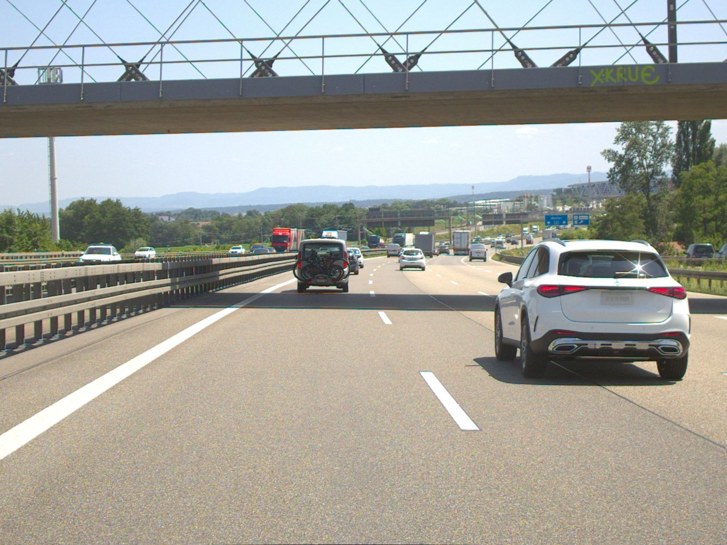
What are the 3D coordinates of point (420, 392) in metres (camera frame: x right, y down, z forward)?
(0.59, 1.25, 16.31)

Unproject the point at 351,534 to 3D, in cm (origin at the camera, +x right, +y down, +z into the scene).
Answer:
(-7, 138, 823)

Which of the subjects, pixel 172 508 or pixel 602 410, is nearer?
pixel 172 508

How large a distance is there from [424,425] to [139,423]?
245 cm

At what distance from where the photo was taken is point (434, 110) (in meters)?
45.9

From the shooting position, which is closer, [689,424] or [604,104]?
[689,424]

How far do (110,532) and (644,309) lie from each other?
9003 millimetres

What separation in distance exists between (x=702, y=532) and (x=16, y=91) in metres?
37.1

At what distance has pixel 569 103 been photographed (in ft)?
146

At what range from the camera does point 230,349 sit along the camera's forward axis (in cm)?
2265

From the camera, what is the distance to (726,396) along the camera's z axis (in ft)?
53.9

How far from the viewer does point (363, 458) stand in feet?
36.9

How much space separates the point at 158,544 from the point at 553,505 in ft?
8.57

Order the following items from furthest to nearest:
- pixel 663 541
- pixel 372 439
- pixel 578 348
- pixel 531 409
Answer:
pixel 578 348 → pixel 531 409 → pixel 372 439 → pixel 663 541

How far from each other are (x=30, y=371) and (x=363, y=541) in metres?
11.1

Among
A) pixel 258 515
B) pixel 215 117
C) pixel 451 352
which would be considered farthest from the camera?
pixel 215 117

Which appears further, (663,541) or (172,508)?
(172,508)

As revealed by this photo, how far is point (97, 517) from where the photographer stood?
868cm

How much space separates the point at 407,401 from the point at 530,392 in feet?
5.68

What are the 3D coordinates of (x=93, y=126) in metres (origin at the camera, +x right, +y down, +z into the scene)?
(-9.01, -4.82, 51.73)

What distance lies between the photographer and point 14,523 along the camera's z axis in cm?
853

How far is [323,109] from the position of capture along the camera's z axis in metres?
45.1

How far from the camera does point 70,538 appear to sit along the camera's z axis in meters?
8.03
